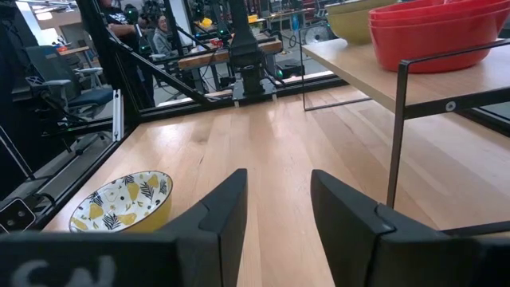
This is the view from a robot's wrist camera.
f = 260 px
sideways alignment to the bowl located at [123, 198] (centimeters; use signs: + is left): +19.7
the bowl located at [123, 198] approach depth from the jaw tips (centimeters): 22.0
